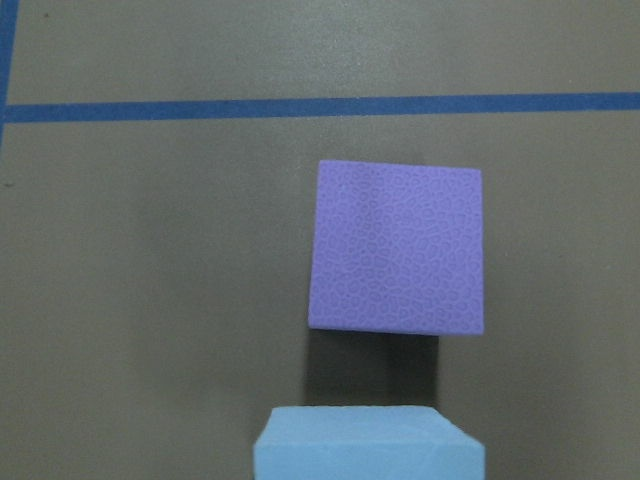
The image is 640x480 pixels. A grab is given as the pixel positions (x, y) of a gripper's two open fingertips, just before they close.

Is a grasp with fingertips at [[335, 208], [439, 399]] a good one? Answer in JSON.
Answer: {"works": false, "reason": "finger_hits_object"}

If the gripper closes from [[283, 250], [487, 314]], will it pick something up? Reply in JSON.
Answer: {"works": true}

